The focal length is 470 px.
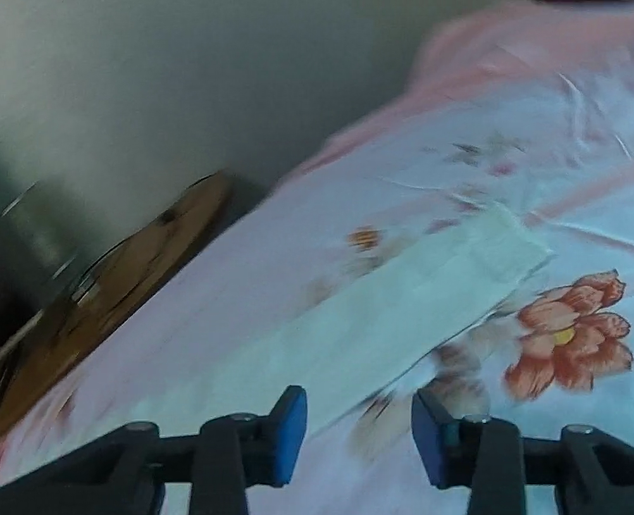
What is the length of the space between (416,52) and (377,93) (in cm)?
18.5

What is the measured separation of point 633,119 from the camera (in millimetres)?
308

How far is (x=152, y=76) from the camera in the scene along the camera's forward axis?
3.444ft

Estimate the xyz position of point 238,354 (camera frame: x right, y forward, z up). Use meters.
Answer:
(-0.059, 0.345, -0.072)

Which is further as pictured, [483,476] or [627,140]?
[627,140]

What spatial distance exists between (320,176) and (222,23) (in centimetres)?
77.5

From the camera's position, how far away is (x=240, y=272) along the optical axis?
0.452 m

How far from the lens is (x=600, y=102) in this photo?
1.151 ft

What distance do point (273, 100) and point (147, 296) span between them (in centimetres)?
63.7

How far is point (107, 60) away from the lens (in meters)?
0.993

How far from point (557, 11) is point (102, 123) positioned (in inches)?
38.71

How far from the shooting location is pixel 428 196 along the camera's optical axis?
0.378 metres

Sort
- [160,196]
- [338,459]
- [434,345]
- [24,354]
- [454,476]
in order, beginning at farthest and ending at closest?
[160,196] → [24,354] → [434,345] → [338,459] → [454,476]

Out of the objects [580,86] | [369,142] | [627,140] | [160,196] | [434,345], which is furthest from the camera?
[160,196]

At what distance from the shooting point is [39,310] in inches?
33.99

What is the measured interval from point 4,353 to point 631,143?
1.091m

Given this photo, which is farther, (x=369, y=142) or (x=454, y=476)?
(x=369, y=142)

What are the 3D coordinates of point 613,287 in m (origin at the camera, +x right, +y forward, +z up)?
(0.153, 0.211, -0.014)

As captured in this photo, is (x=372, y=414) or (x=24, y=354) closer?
(x=372, y=414)

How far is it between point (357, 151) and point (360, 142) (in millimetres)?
24

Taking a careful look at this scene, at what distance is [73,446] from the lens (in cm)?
36.2

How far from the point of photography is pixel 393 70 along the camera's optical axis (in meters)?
1.274

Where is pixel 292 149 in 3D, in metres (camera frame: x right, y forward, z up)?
(-0.069, 1.235, 0.286)
